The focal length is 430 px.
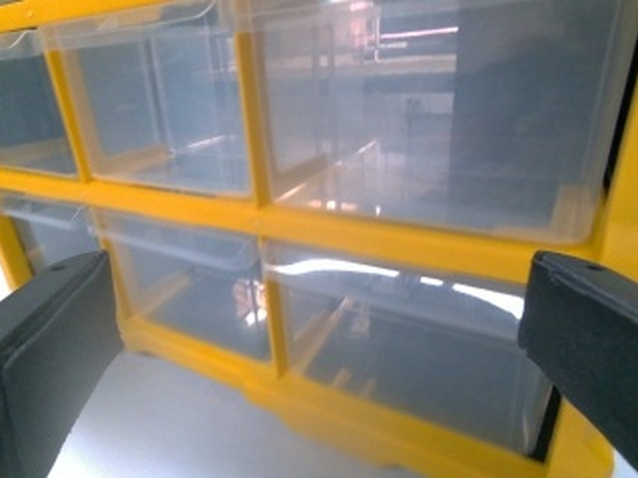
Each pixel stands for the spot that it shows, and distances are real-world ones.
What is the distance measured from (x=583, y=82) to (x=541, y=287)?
6.3cm

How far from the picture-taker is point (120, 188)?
22.5 cm

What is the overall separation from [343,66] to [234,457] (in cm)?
18.5

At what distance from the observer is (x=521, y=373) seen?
16.9 centimetres

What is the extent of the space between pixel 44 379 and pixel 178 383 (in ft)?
0.680

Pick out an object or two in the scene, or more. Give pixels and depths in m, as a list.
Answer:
- organiser (413, 247): 0.153 m

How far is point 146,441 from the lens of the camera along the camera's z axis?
21.9 cm

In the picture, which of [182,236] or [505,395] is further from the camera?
[182,236]

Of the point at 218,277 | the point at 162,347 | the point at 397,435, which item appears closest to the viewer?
the point at 397,435

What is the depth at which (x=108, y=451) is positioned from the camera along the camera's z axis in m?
0.214

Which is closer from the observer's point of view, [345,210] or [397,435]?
[345,210]

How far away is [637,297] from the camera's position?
7.8 cm

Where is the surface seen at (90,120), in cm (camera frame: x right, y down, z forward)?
(-12.0, -6.2, 21.6)

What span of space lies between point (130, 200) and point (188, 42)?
0.090 m

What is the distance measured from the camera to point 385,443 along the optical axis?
194 millimetres

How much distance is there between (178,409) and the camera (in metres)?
0.238

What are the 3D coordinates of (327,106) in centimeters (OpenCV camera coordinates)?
(0.3, -4.7, 15.6)

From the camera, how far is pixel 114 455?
212 mm
